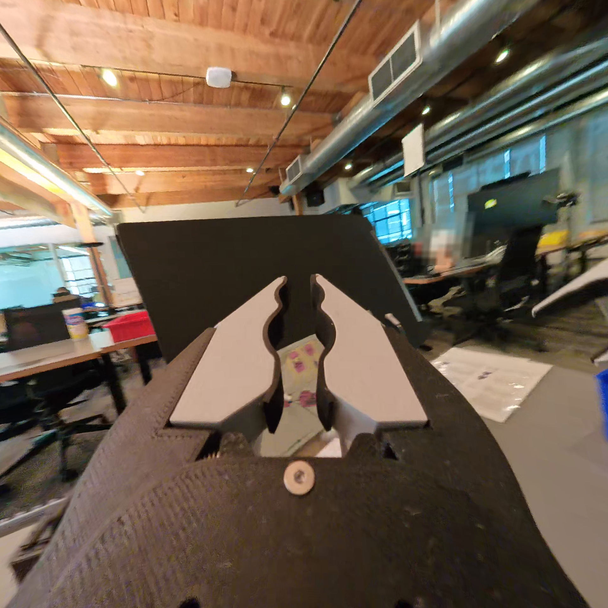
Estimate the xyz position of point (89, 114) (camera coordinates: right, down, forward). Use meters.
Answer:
(-2.698, -2.384, 3.203)

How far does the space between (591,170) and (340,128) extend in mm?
5237

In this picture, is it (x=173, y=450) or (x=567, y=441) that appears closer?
(x=173, y=450)

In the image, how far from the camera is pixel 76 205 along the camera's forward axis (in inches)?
190.70

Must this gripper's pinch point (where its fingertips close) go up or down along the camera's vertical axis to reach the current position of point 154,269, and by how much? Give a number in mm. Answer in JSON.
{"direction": "up", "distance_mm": 20}

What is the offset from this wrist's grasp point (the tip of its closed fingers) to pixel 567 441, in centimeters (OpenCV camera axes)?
(40.4, 22.4, 23.8)

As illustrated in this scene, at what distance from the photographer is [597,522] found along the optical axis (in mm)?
284

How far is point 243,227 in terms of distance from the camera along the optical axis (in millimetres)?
340

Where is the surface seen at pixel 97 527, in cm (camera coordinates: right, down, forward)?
(-3.8, 4.1, 4.7)

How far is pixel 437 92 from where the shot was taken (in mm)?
3861

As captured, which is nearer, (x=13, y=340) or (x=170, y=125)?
(x=13, y=340)

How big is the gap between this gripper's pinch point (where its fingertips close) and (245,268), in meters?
0.186

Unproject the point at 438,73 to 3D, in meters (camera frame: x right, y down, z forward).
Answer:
(1.322, -2.265, 2.508)

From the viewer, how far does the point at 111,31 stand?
227.1cm

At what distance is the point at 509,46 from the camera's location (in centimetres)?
305.0

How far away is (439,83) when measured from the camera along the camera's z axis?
12.138 feet

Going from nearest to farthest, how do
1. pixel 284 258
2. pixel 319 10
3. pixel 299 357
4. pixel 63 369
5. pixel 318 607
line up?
1. pixel 318 607
2. pixel 299 357
3. pixel 284 258
4. pixel 63 369
5. pixel 319 10

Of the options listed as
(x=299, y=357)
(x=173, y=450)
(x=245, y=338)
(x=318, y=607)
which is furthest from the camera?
(x=299, y=357)

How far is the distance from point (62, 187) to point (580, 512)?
220.89 inches

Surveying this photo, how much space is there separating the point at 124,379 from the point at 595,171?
8668 millimetres

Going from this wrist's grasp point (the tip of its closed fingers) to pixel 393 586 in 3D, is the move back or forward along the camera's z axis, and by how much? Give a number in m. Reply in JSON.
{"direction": "back", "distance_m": 0.115}

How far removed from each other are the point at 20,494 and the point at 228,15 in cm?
409.0

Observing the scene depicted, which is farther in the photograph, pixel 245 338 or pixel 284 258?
pixel 284 258

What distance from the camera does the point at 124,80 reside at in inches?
119.30

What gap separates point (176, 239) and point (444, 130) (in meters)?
5.923

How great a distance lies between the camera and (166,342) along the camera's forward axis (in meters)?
0.243
